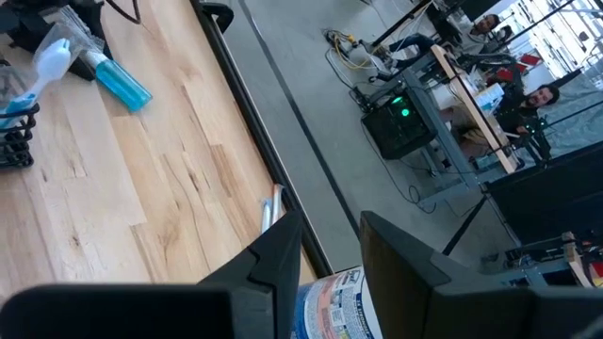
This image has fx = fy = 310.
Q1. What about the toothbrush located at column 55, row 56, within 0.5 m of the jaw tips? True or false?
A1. true

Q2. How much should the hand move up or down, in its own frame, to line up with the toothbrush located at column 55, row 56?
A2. 0.056 m up

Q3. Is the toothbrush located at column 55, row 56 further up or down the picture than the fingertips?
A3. up

